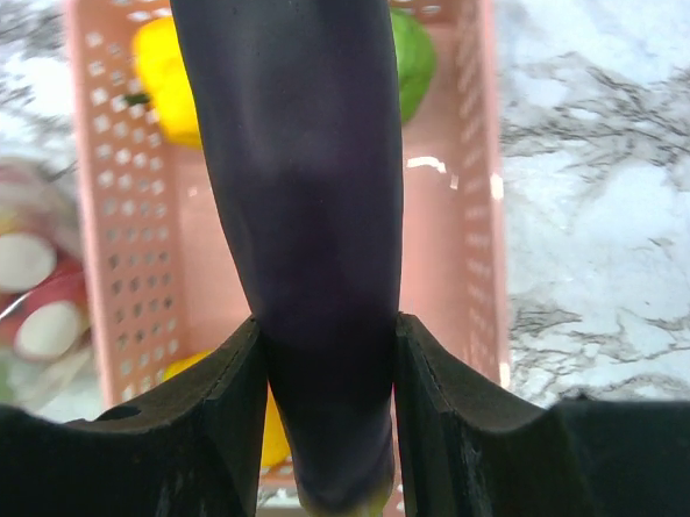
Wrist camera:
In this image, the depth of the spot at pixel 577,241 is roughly 28.1 cm.
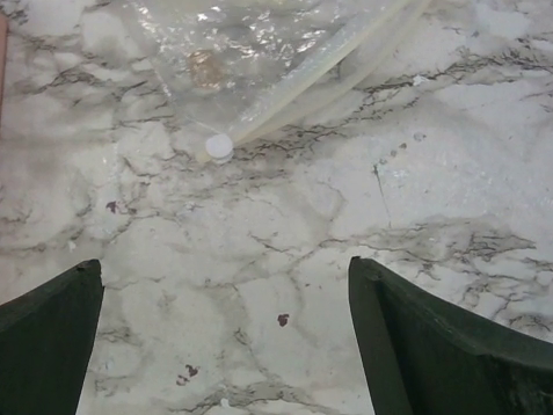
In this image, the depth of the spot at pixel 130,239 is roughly 33.6 cm.
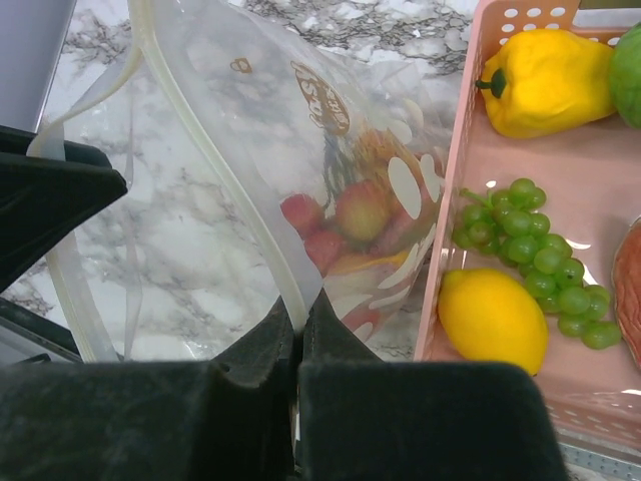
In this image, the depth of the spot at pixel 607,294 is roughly 27.5 cm.
